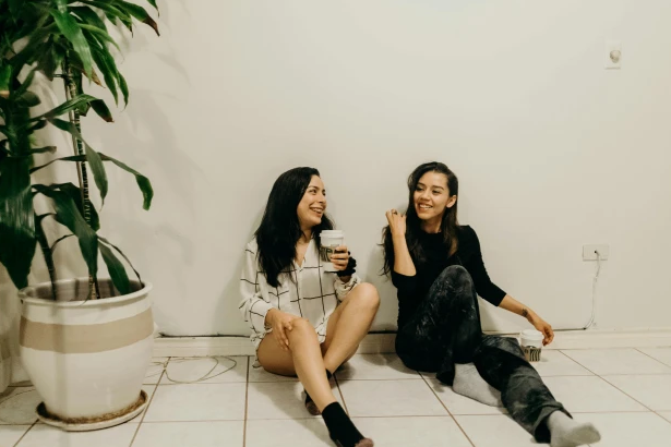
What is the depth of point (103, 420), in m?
1.696
